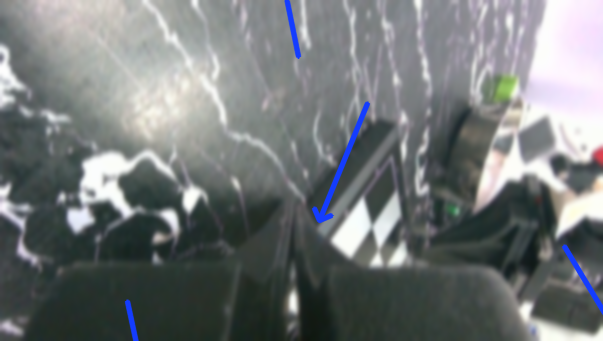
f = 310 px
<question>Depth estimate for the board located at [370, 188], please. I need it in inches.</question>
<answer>The board located at [370, 188] lies at roughly 6.9 inches from the camera.</answer>
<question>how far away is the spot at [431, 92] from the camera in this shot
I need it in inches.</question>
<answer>The distance from the camera to the spot at [431, 92] is 9.4 inches.</answer>
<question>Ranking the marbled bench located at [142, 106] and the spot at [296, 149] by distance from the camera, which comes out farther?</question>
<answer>In this photo, of the marbled bench located at [142, 106] and the spot at [296, 149], the more distant one is the spot at [296, 149].</answer>
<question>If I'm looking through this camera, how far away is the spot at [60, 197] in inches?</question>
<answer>The spot at [60, 197] sits 3.2 inches from the camera.</answer>
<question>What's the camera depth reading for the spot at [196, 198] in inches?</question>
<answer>The spot at [196, 198] sits 4.4 inches from the camera.</answer>
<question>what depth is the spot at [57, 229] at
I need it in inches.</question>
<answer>The spot at [57, 229] lies at roughly 3.2 inches from the camera.</answer>
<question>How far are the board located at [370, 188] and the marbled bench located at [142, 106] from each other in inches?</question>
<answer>Taking depth into account, the board located at [370, 188] and the marbled bench located at [142, 106] are 4.9 inches apart.</answer>
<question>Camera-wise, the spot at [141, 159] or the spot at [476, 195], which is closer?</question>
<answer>Weighing the spot at [141, 159] against the spot at [476, 195] for camera distance, the nearer is the spot at [141, 159].</answer>
